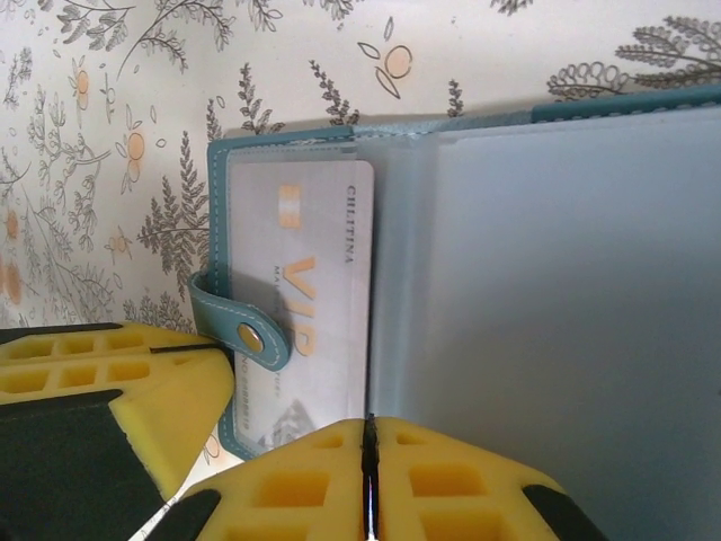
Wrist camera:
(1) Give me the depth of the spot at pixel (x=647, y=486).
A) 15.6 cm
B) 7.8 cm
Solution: B
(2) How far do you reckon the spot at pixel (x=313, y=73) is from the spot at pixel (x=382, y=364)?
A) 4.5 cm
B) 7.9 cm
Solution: B
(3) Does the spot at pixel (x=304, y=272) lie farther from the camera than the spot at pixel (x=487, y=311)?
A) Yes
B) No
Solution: A
